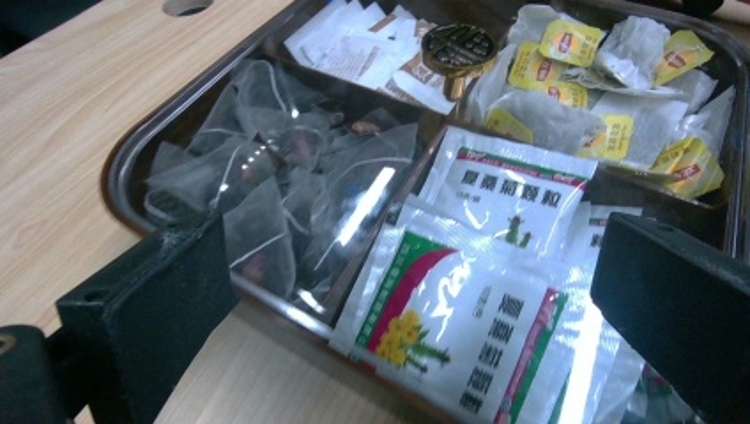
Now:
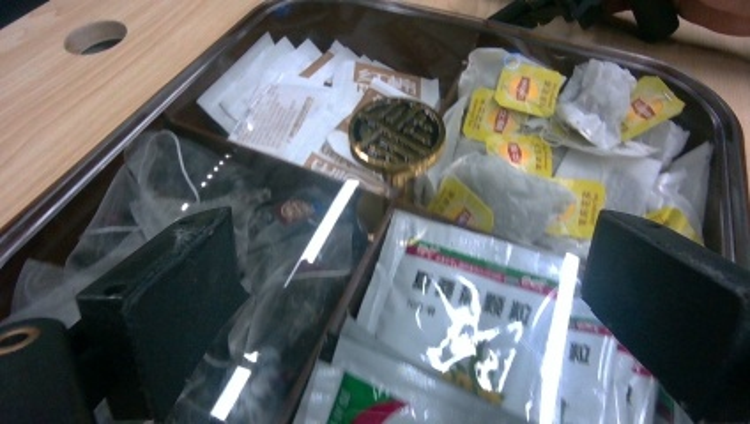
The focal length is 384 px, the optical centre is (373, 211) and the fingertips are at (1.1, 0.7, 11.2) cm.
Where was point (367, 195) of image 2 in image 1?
[425, 114]
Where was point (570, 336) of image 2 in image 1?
[593, 228]
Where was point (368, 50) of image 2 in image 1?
[426, 14]
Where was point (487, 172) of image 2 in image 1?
[529, 102]
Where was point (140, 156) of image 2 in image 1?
[242, 77]
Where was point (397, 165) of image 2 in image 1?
[459, 67]
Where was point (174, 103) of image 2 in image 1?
[266, 41]
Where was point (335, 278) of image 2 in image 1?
[400, 167]
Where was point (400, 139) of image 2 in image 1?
[462, 51]
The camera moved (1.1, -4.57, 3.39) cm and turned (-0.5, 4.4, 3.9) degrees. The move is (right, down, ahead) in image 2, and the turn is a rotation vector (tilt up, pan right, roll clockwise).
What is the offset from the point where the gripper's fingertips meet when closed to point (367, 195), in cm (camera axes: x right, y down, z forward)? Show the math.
Same point in image 1: (425, 114)
Lens distortion: small
With the camera's turn undone = (425, 114) rotated by (0.5, -4.4, -3.9) degrees = (389, 109)
Parallax in y = 109 - 195 = -86 px
Pixels from centre = 109 - 211 = -102 px
Depth = (focal length * move down - pixels from centre * move ahead) / parallax = (384 * (-4.57) - (-102) * 3.39) / (-86) = (-1754.88 - (-345.78)) / (-86) = -1409.1 / (-86) = 16.4 cm
Right of the camera = (x - centre x) * depth / focal length = (367 - 373) * 16.4 / 384 = -0.3 cm
Down from the camera = (y - centre y) * depth / focal length = (195 - 211) * 16.4 / 384 = -0.7 cm
Offset = (right, down, depth) - fingertips = (-0.3, -0.7, 16.4) - (1.1, 0.7, 11.2) = (-1.4, -1.4, 5.2) cm
Between the fingers? no
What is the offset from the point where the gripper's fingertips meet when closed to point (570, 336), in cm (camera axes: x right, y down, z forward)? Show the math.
Same point in image 1: (593, 228)
Lens distortion: small
With the camera's turn undone = (593, 228) rotated by (0.5, -4.4, -3.9) degrees = (556, 211)
Parallax in y = 211 - 336 = -125 px
Pixels from centre = 211 - 211 = 0 px
Depth = (focal length * move down - pixels from centre * move ahead) / parallax = (384 * (-4.57) - 0 * 3.39) / (-125) = (-1754.88 - 0) / (-125) = -1754.88 / (-125) = 14.0 cm
Right of the camera = (x - centre x) * depth / focal length = (570 - 373) * 14.0 / 384 = 7.2 cm
Down from the camera = (y - centre y) * depth / focal length = (336 - 211) * 14.0 / 384 = 4.6 cm
Offset = (right, down, depth) - fingertips = (7.2, 4.6, 14.0) - (1.1, 0.7, 11.2) = (6.1, 3.9, 2.8) cm
Between the fingers? no
